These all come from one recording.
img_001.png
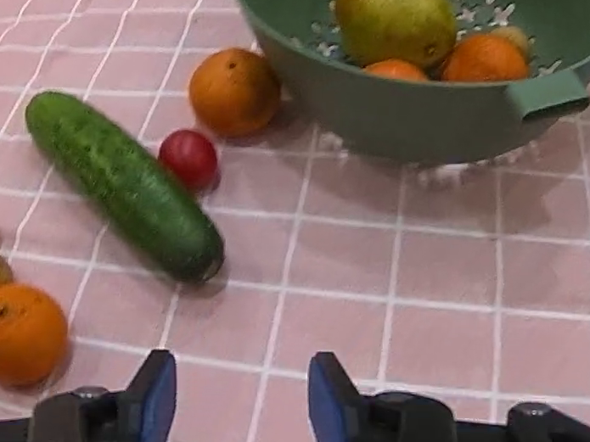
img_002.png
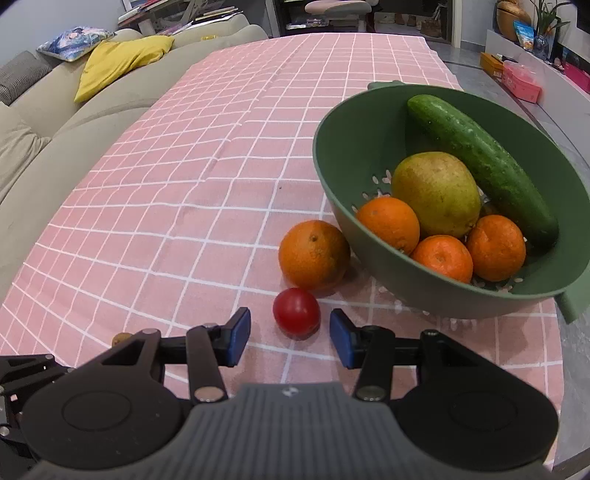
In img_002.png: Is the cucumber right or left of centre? Right
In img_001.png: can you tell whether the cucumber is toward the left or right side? Left
